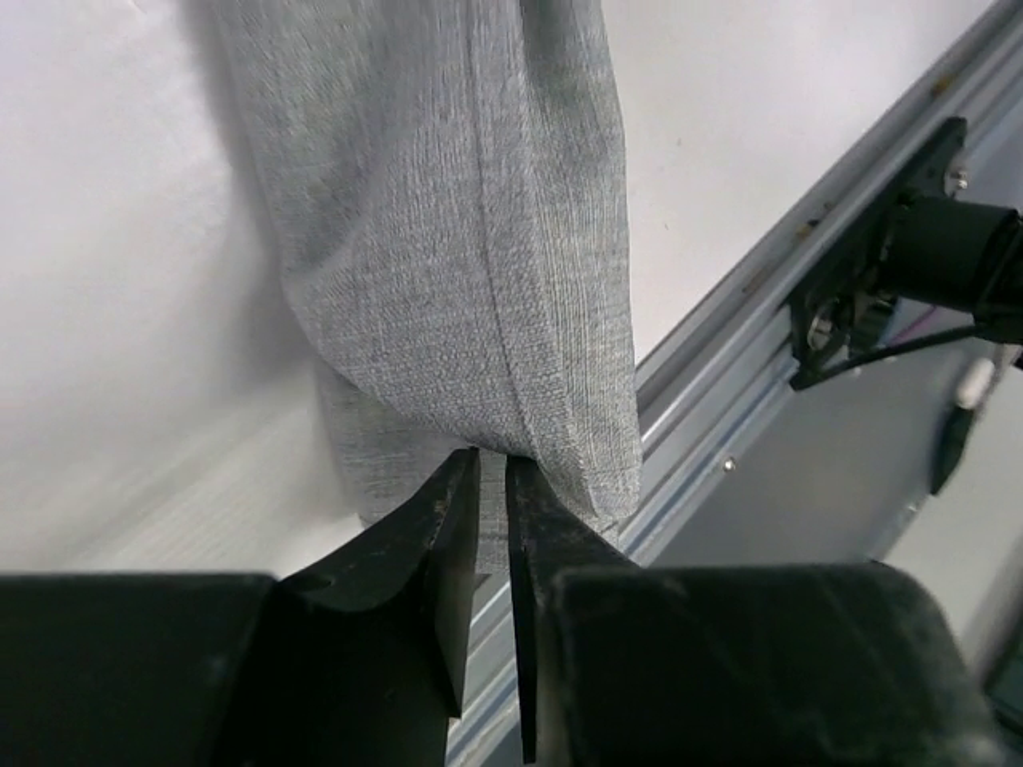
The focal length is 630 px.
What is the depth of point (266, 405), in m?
0.17
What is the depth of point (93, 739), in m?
0.03
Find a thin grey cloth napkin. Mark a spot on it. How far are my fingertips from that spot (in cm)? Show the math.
Where the fingertips would meet: at (491, 460), depth ≈ 14.9 cm
Thin grey cloth napkin: at (438, 147), depth ≈ 12.9 cm
Ahead = object depth - fingertip depth = 12.9 - 14.9 = -2.0 cm
Right of the fingertips ≈ -1.0 cm
Down from the fingertips ≈ -6.7 cm
Distance = √(ahead² + right² + down²) = √((-2.0)² + (-1.0)² + (-6.7)²) = 7.1 cm
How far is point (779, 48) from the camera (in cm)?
26.2
